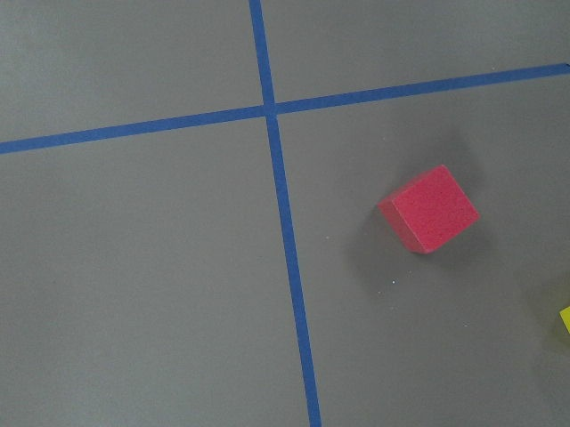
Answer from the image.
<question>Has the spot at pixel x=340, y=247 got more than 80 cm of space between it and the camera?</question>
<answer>no</answer>
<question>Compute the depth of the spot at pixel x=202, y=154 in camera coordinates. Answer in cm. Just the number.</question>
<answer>35.9</answer>
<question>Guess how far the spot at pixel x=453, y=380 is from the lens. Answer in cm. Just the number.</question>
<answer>35.7</answer>
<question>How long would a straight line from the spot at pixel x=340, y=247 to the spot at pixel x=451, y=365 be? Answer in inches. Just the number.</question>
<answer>5.5</answer>
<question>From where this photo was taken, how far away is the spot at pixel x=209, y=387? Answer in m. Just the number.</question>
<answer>0.355</answer>
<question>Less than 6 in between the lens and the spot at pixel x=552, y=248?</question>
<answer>no</answer>
